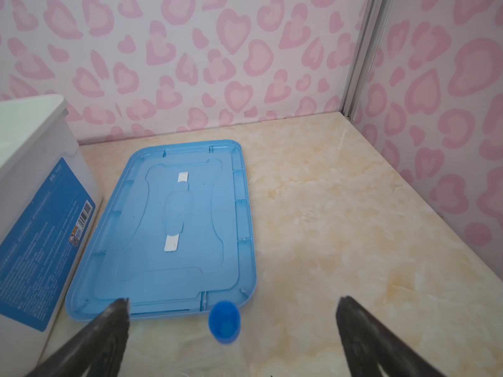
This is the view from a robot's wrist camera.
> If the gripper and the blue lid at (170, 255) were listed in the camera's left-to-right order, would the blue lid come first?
Yes.
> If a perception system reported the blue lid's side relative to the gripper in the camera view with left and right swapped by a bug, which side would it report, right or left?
Right.
